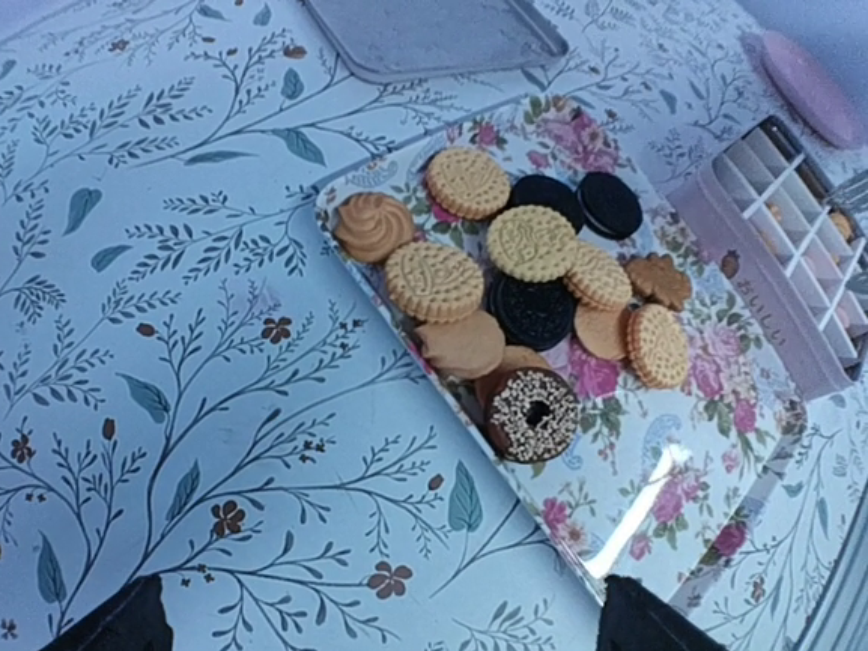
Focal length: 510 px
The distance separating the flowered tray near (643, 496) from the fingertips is 203 mm.
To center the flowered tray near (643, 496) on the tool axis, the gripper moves 137 mm to the right and 85 mm down.
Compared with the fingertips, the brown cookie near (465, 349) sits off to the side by 36 mm to the right.
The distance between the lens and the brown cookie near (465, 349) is 227 mm.
